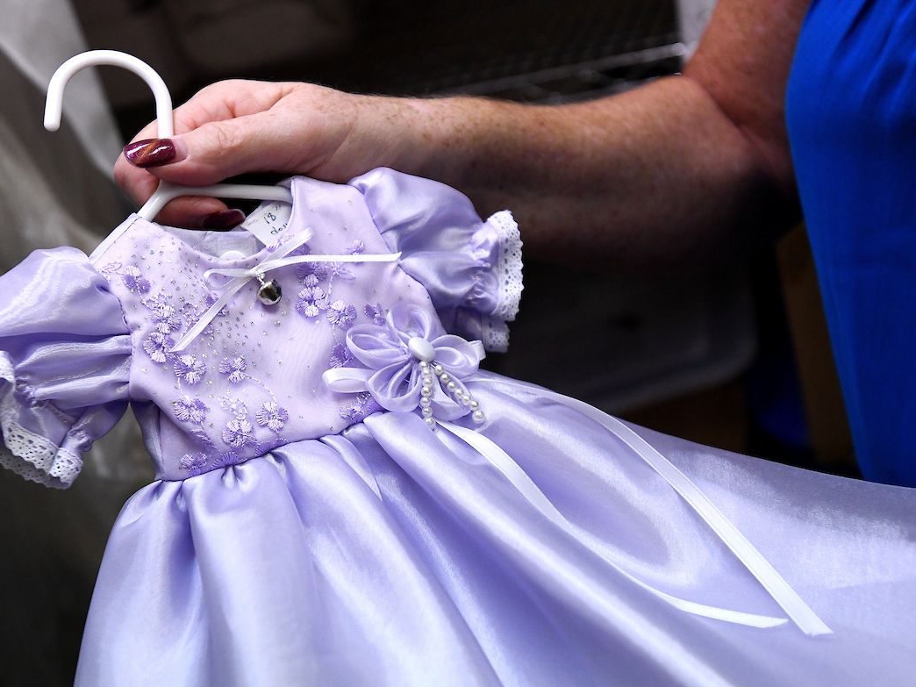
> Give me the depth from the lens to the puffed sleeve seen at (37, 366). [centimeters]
~53.2 centimeters
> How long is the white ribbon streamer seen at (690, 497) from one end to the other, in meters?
~0.175 meters
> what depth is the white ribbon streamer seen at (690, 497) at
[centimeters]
~56.0 centimeters
